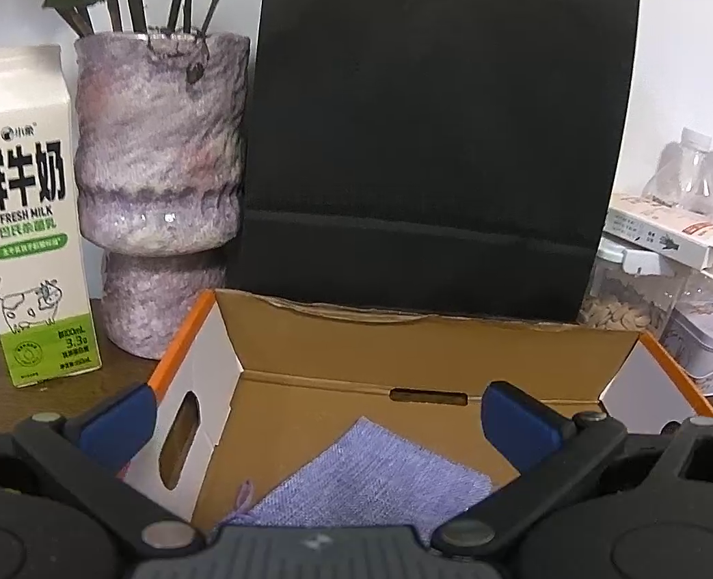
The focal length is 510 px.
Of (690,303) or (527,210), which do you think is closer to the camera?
(527,210)

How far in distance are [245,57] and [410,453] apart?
0.273 m

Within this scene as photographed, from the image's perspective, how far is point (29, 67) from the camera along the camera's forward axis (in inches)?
9.98

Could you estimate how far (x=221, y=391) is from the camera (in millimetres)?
320

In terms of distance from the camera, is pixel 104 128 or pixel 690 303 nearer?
pixel 104 128

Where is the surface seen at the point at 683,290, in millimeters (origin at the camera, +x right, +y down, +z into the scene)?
(319, 5, 422)

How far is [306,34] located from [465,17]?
10.1cm

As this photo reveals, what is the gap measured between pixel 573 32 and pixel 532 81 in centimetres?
4.5

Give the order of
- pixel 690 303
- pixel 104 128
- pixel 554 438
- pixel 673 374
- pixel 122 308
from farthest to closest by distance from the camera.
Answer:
pixel 690 303 → pixel 122 308 → pixel 673 374 → pixel 104 128 → pixel 554 438

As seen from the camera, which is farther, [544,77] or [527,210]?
[527,210]

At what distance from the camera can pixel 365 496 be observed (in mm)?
273

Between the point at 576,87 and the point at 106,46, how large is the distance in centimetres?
30.0

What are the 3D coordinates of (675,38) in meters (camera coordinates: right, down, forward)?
(0.319, -0.238, 0.384)

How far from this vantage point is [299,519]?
249mm

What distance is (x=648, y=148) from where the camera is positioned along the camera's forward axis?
43.5 centimetres

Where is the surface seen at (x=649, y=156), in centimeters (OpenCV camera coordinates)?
(29.7, -12.7, 43.9)

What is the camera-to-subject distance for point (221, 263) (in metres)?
0.357

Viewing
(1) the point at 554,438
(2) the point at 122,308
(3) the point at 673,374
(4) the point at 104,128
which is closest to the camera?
(1) the point at 554,438

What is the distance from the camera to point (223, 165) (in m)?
0.321

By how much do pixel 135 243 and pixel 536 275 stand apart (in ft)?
0.906

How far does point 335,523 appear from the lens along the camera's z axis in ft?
0.828

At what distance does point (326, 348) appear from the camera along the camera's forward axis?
35.4cm

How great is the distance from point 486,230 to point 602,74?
5.31 inches
